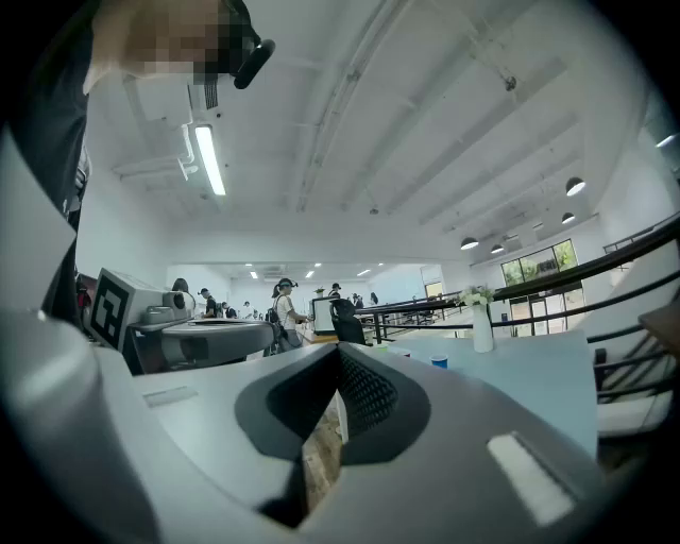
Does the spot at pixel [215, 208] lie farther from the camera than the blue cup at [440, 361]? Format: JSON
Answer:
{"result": true}
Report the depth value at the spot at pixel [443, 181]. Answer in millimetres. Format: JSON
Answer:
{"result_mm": 3355}
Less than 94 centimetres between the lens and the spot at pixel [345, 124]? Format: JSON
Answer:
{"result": false}
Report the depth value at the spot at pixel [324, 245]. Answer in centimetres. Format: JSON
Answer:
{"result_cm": 387.4}
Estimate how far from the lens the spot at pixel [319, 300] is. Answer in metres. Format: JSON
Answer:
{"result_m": 2.033}
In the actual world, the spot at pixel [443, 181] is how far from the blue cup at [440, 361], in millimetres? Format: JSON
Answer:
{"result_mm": 4395}
